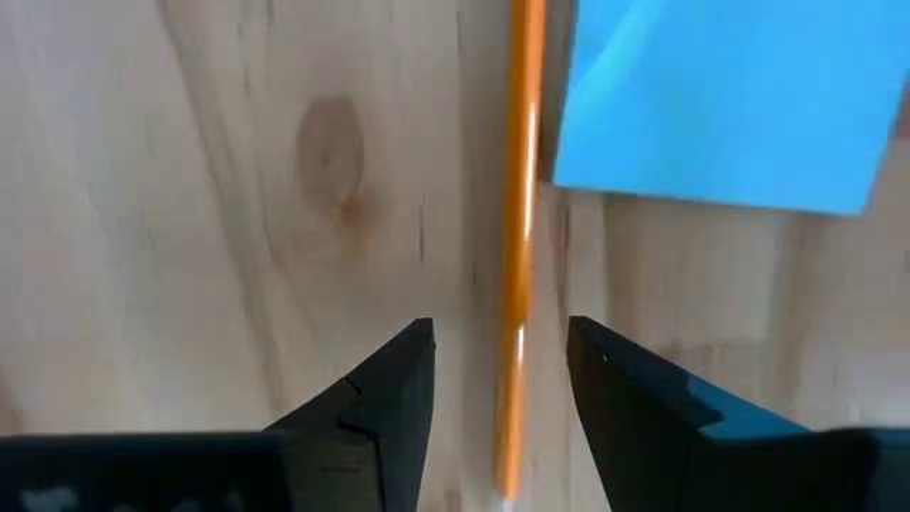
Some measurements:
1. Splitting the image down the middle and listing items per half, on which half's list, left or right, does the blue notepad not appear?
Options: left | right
left
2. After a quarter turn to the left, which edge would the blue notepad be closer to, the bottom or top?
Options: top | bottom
top
